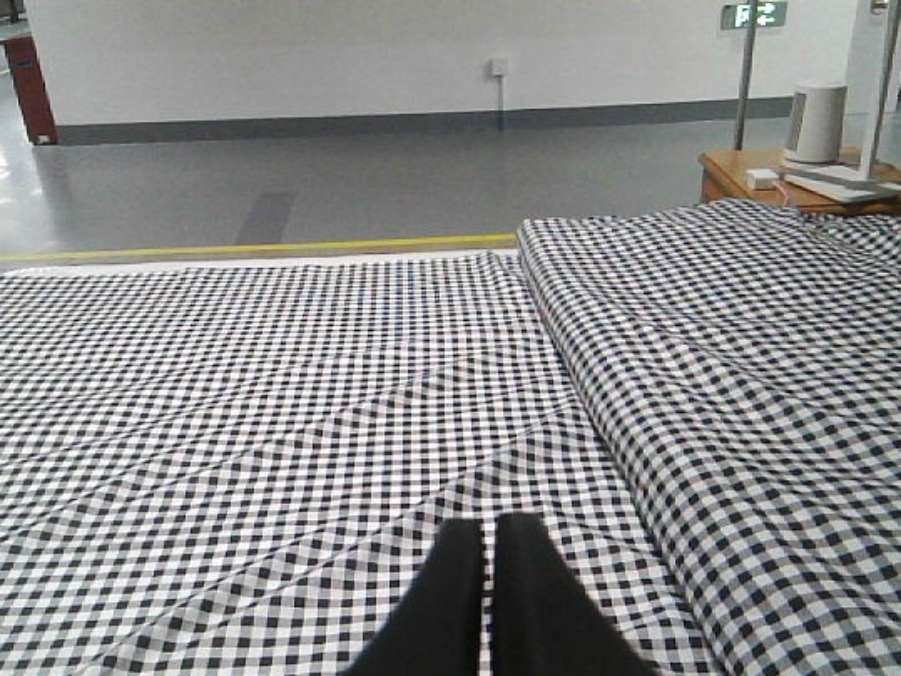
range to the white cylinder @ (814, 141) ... 191.4 cm.
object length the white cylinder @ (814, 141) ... 17.6 cm.
